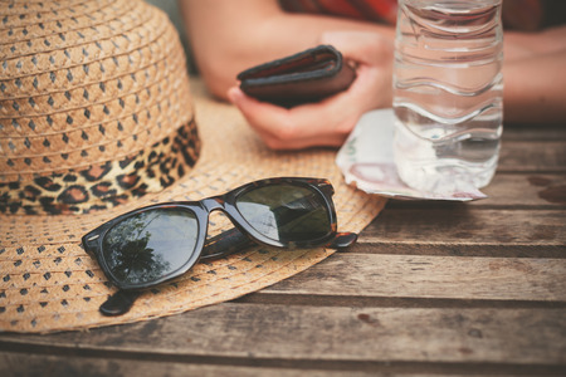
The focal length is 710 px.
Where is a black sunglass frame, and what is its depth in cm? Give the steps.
Pixel: (203, 223)
Endpoints: (89, 253), (331, 200)
Span in the image = √((331 - 89)² + (253 - 200)²) = 248 px
Actual span ≈ 14.8 cm
Depth = focal length × actual span / span in the image = 710 × 14.8 / 248 = 42.4 cm
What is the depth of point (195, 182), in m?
0.505
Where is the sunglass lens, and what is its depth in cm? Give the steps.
Pixel: (150, 245)
Endpoints: (107, 265), (198, 224)
Span in the image = √((198 - 107)² + (265 - 224)²) = 100 px
Actual span ≈ 5.8 cm
Depth = focal length × actual span / span in the image = 710 × 5.8 / 100 = 41.2 cm
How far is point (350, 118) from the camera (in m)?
0.537
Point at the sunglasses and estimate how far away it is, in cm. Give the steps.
Pixel: (188, 223)
Endpoints: (97, 258), (331, 202)
Span in the image = √((331 - 97)² + (258 - 202)²) = 241 px
Actual span ≈ 14.3 cm
Depth = focal length × actual span / span in the image = 710 × 14.3 / 241 = 42.1 cm
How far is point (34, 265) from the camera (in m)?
0.422
